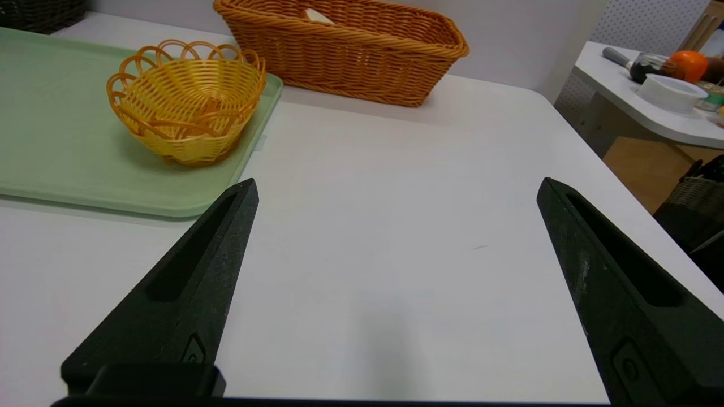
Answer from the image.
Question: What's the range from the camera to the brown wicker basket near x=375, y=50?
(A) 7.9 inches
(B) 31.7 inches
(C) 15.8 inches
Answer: (C) 15.8 inches

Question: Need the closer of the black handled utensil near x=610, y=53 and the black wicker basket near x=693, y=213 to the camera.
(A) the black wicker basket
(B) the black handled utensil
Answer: (B) the black handled utensil

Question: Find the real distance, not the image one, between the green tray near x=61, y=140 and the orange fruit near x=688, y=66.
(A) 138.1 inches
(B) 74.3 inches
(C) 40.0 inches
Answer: (C) 40.0 inches

